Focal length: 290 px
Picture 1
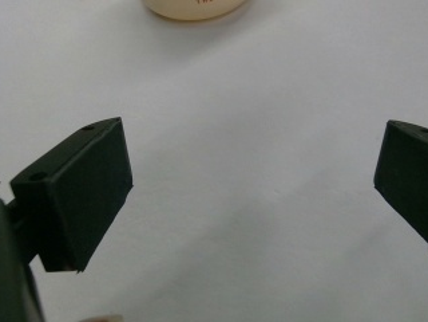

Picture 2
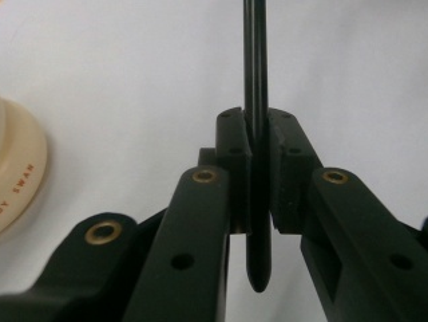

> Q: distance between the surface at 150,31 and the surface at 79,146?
11.1 cm
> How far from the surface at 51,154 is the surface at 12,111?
3.5 cm
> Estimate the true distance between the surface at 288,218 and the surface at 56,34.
27.5 cm
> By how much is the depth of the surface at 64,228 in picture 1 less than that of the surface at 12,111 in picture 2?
11.6 cm
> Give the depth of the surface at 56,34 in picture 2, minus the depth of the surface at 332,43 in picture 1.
6.4 cm
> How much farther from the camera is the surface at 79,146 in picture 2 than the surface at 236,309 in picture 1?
8.2 cm
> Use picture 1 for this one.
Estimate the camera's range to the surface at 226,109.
18.1 cm
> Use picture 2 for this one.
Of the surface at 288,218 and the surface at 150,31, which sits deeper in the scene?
the surface at 150,31
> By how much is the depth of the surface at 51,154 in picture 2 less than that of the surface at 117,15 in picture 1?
4.4 cm
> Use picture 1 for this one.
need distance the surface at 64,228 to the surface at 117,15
23.2 cm
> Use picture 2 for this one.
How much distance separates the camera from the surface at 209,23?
23.4 cm
